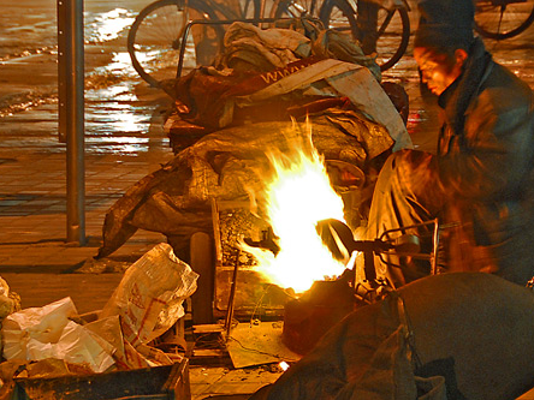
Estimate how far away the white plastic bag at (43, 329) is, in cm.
574.2
